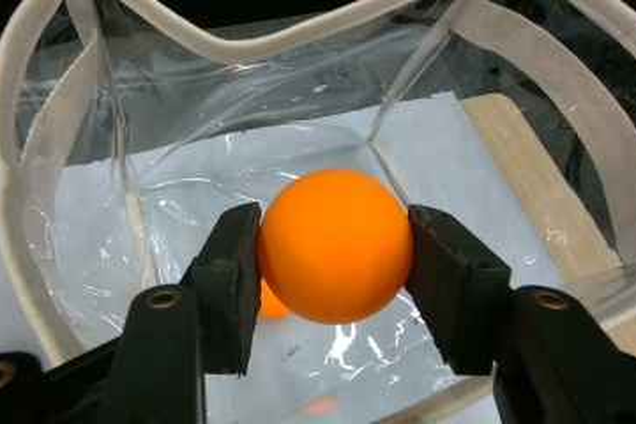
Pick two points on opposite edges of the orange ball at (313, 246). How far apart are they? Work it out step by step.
Real size ≈ 3.7 cm
Edges: (258, 246), (412, 246)
Size in the image = 412 − 258 = 154 px
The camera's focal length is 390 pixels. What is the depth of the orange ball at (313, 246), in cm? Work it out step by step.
Distance from the camera = focal length × real size ÷ size in the image = 390 × 3.7 ÷ 154 = 9.4 cm
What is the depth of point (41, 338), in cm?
7.9
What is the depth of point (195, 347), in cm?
5.7
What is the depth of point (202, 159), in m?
0.344
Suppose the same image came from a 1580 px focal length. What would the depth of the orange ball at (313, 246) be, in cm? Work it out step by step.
Distance from the camera = focal length × real size ÷ size in the image = 1580 × 3.7 ÷ 154 = 38.0 cm
